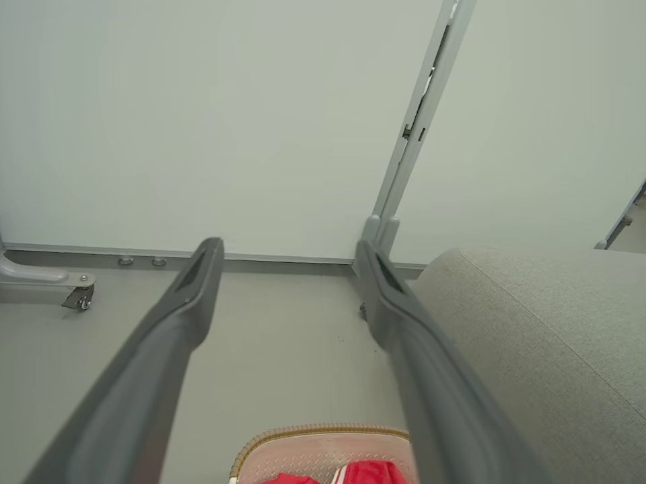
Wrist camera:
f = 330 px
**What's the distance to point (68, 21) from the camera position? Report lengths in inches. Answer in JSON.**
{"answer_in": 20.6}

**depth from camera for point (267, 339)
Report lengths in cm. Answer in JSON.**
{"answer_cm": 77.2}

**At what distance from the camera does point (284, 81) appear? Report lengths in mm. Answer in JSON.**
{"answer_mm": 712}

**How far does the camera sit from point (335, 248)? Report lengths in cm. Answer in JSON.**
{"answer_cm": 99.8}

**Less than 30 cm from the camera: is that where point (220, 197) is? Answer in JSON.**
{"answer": false}

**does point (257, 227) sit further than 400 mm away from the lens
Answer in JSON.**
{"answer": true}

